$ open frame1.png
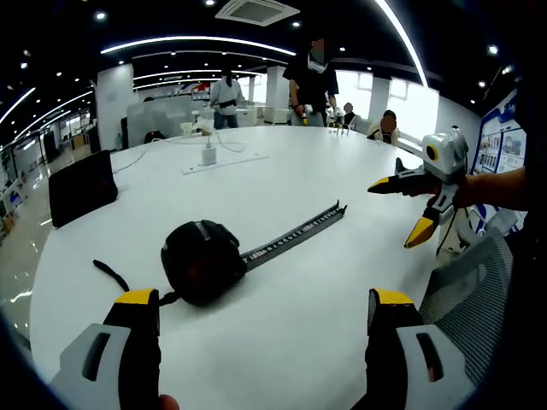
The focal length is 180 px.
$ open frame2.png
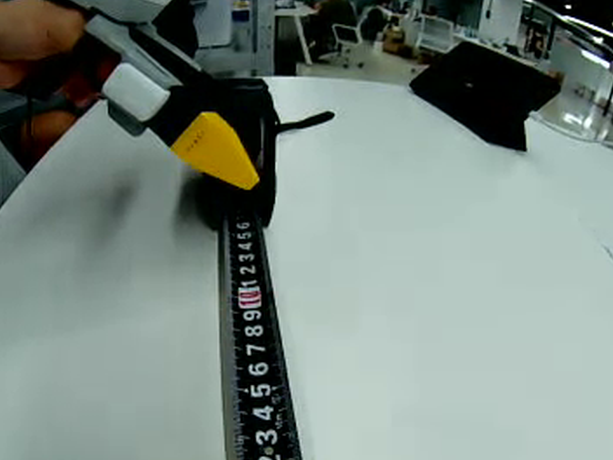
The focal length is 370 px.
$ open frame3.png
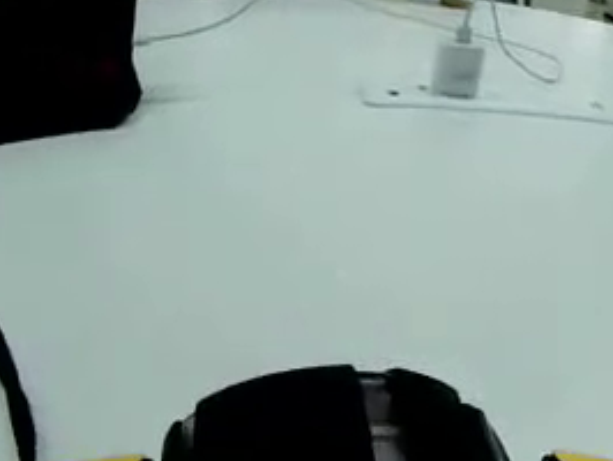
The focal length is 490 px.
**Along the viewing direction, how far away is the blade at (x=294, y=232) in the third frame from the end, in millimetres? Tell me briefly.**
Maybe 294 millimeters.

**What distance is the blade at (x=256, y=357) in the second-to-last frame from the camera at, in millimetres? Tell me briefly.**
About 142 millimeters from the camera.

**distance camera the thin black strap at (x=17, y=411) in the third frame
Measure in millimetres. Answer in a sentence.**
It's about 177 millimeters away.

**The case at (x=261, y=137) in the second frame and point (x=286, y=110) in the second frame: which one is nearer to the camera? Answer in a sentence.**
It looks like the case at (x=261, y=137) in the second frame is nearer.

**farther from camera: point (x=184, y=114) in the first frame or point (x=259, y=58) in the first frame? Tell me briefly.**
Point (x=259, y=58) in the first frame, I'd say.

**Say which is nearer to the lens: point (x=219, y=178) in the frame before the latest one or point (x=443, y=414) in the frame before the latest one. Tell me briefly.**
Closer: point (x=443, y=414) in the frame before the latest one

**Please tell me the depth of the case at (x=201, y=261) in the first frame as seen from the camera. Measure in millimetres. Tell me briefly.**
Somewhere near 156 millimeters.

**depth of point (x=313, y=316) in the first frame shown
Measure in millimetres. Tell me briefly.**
Depth: 183 millimeters.

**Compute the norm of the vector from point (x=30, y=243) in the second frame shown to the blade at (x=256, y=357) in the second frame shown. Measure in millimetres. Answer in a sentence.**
I get 205 millimeters.

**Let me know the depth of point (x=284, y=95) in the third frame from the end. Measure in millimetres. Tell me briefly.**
5356 millimeters, roughly.

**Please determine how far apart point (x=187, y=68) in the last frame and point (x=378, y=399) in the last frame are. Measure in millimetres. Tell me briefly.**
Estimated: 508 millimeters.

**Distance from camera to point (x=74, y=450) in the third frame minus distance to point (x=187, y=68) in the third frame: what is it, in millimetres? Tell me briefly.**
Approximately -355 millimeters.

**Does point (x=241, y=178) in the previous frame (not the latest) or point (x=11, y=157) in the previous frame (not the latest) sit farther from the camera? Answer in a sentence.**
Point (x=11, y=157) in the previous frame (not the latest) is further.

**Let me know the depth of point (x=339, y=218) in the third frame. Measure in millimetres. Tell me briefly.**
Roughly 295 millimeters.

